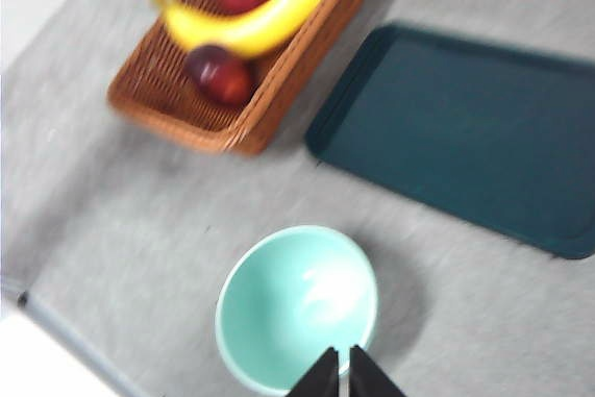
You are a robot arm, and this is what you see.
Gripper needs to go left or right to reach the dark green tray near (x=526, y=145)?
Right!
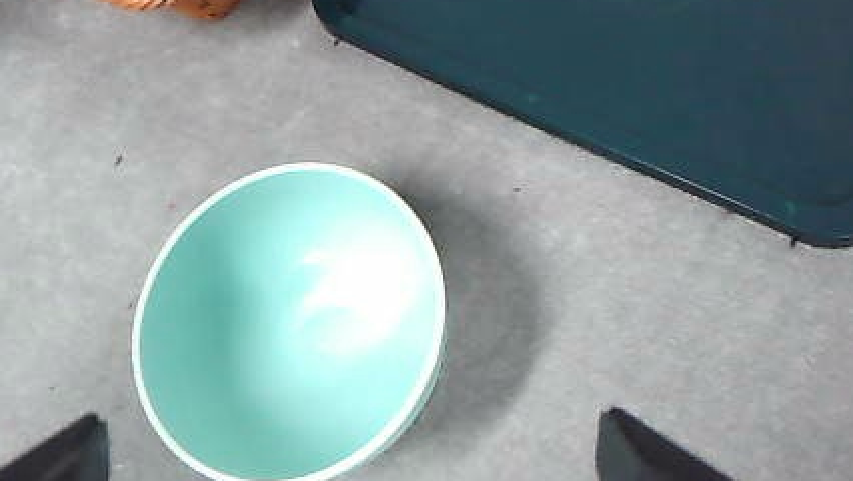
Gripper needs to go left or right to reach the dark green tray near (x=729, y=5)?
Right!
